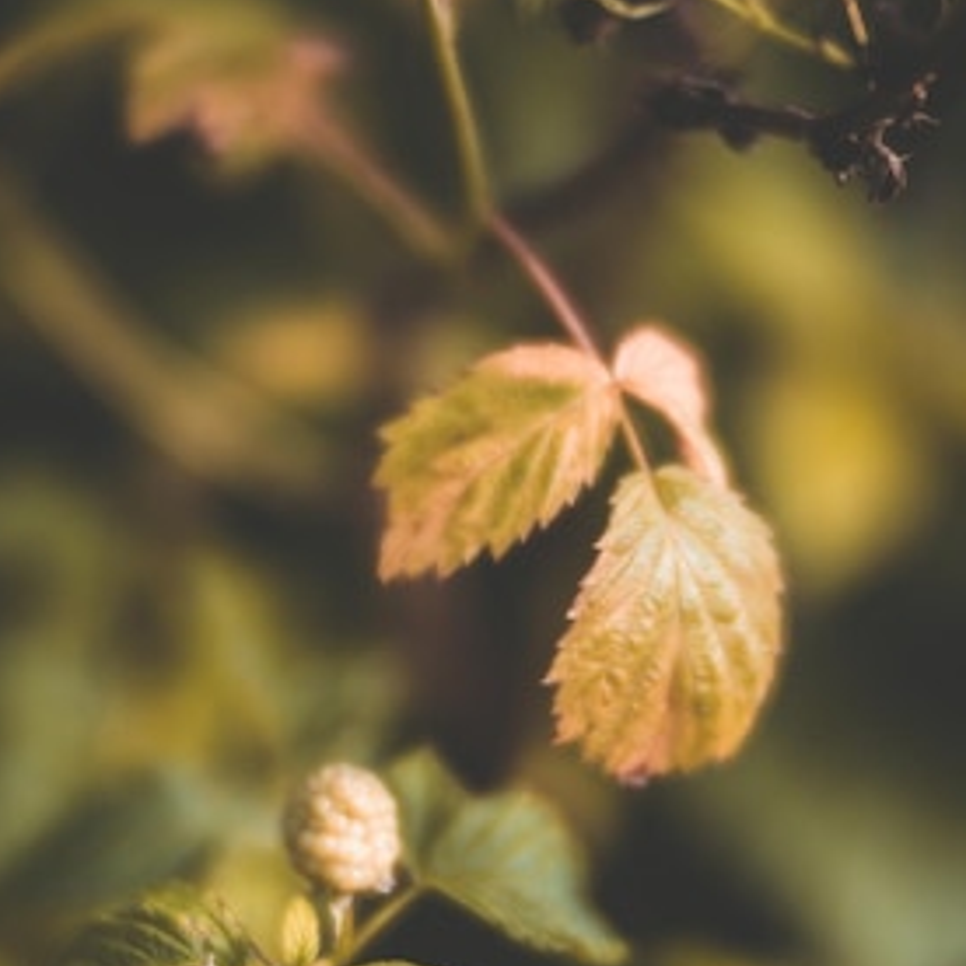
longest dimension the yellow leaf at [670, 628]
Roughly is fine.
The actual length of the yellow leaf at [670, 628] is close to 33 mm.
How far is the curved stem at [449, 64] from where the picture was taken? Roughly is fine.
From the look of it, the curved stem at [449, 64] is 313 mm from the camera.
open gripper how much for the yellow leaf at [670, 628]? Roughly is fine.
For the yellow leaf at [670, 628], the width is 22 mm.
